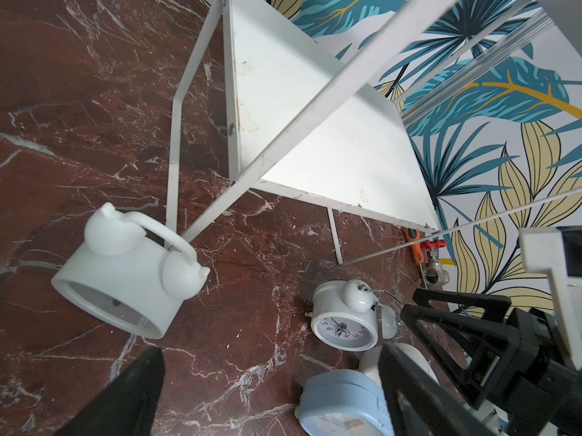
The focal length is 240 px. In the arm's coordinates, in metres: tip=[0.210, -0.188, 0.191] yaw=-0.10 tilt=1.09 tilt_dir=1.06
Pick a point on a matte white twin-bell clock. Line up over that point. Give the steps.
Matte white twin-bell clock: at (128, 281)
Spot straight below the gripper: (148, 353)
Gap right in the image ≈ -0.042 m
Gap up in the image ≈ 0.039 m
Image right, in the arm's axes = (cos(yaw), sin(yaw)) = (cos(-0.10), sin(-0.10)) = (0.995, -0.100)
Image up, in the arm's axes = (-sin(yaw), cos(yaw)) = (0.100, 0.995)
Move = gap right · image right + gap up · image up = -0.042 · (0.995, -0.100) + 0.039 · (0.100, 0.995) = (-0.038, 0.043) m
New position = tip + move = (0.210, -0.188) + (-0.038, 0.043) = (0.172, -0.145) m
Distance to move = √((-0.038)² + 0.043²) = 0.057 m
Lined up before the move (within 0.02 m)? 0.057 ≥ 0.02, so no
